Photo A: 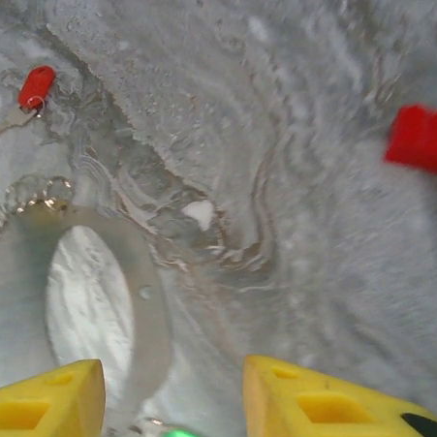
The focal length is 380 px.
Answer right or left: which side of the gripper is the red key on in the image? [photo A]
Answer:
left
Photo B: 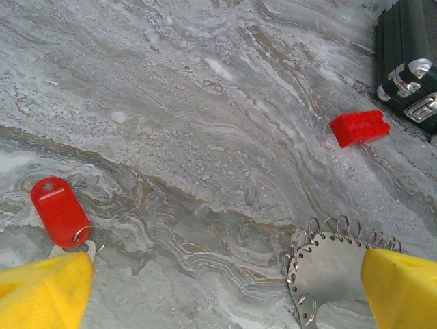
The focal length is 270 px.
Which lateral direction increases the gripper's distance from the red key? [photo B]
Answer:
right
